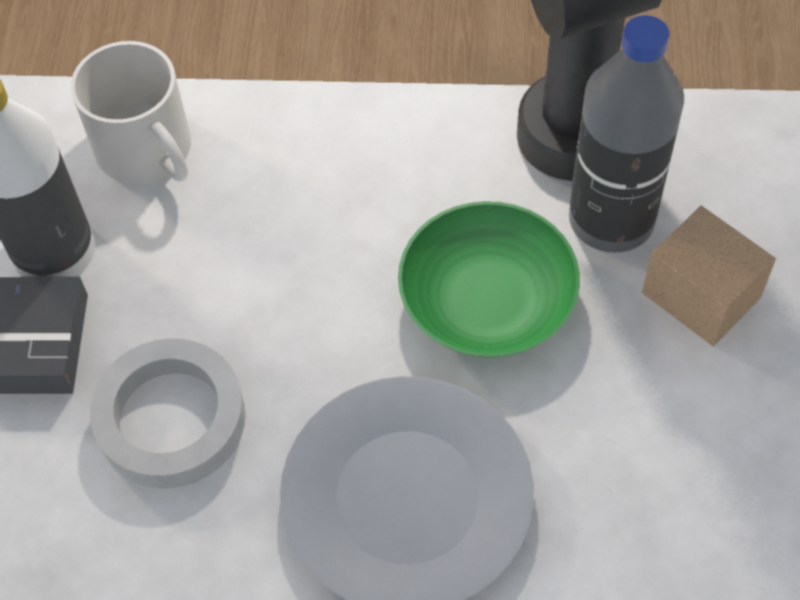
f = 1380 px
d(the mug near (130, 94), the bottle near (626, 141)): 43.2cm
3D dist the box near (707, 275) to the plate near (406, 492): 26.8cm
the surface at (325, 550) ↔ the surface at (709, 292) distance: 33.0cm
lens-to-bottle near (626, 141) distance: 95.9cm
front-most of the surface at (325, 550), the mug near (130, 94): the surface at (325, 550)
